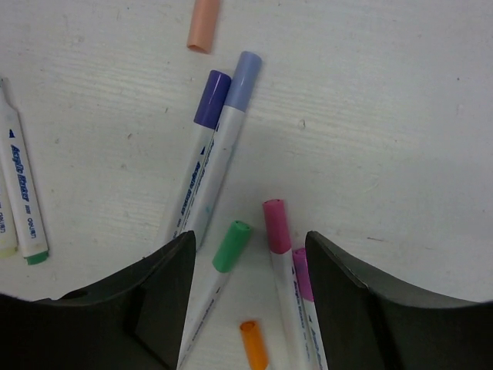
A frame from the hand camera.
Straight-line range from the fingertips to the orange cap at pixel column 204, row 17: 0.11m.
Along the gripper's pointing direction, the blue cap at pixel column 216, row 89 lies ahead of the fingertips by 0.07m.
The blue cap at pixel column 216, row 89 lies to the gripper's left.
